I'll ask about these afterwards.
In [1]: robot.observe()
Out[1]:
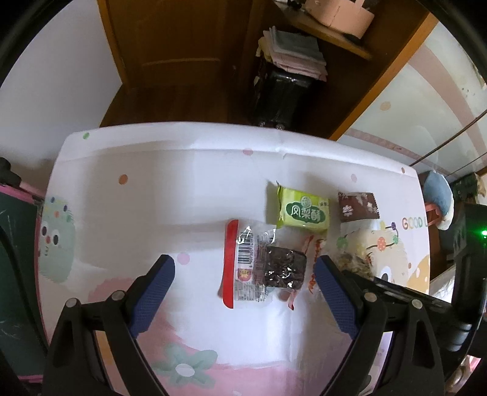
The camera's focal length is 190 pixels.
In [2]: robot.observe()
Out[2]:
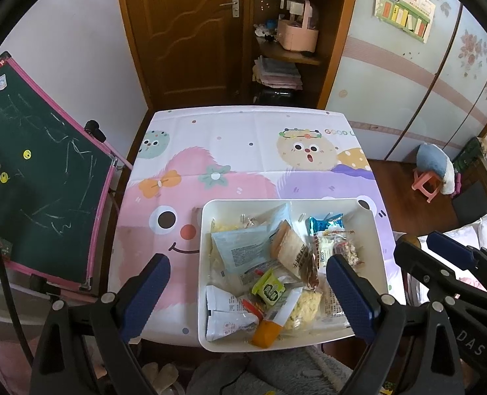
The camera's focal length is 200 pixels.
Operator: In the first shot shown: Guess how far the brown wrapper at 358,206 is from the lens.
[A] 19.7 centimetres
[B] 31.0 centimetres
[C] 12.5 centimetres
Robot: [A]
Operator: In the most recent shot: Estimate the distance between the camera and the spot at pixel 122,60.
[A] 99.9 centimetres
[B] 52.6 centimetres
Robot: [A]
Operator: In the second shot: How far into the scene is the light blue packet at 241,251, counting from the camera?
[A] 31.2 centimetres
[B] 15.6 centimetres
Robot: [A]
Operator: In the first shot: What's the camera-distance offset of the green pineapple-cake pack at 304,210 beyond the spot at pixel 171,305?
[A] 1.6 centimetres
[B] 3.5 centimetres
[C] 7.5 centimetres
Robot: [B]
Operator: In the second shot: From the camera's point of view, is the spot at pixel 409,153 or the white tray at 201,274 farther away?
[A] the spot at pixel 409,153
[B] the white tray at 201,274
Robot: [A]
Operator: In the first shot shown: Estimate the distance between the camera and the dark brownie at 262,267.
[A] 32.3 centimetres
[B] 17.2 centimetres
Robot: [B]
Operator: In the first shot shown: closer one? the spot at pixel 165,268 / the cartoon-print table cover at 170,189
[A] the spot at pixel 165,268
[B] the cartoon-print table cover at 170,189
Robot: [A]
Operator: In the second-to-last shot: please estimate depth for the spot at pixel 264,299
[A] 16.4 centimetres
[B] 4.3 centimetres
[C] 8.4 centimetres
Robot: [A]
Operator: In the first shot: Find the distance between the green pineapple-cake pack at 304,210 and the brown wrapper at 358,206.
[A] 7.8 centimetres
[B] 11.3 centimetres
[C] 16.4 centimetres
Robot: [A]
